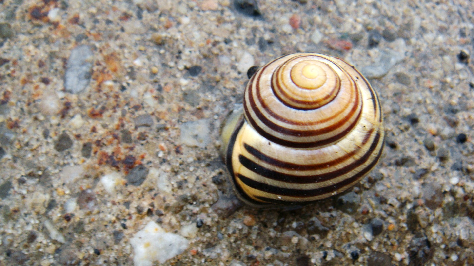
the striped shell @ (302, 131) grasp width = 1.9 centimeters
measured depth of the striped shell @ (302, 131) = 5.2 centimeters
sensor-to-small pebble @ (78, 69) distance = 6.5 centimeters
